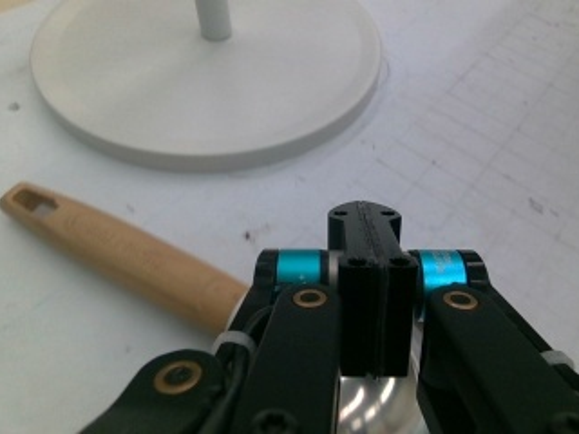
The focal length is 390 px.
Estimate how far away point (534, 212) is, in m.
0.200
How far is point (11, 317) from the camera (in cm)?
15.1
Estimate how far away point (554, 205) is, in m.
0.203
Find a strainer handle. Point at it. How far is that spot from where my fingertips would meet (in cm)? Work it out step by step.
Where the fingertips would meet: pixel (355, 242), depth ≈ 11.4 cm
Strainer handle: pixel (122, 254), depth ≈ 15.0 cm
Ahead = object depth − fingertip depth = 15.0 − 11.4 = 3.6 cm
Right of the fingertips ≈ -8.6 cm
Down from the fingertips ≈ 0.7 cm
Distance = √(ahead² + right² + down²) = √(3.6² + (-8.6)² + 0.7²) = 9.3 cm
